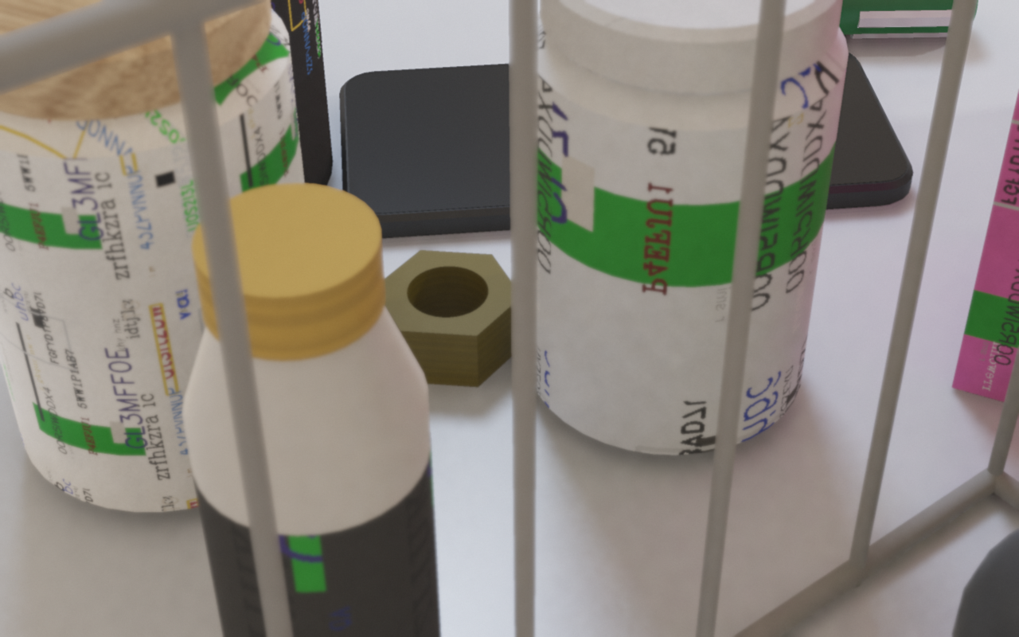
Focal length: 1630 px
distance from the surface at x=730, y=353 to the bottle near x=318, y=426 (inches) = 2.7
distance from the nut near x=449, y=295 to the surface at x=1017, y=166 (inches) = 5.6
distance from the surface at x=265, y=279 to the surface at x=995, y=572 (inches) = 5.7
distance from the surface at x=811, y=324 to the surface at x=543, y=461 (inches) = 3.4
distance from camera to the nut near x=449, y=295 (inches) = 16.5
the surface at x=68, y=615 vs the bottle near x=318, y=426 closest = bottle near x=318, y=426
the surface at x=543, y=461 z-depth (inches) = 15.1
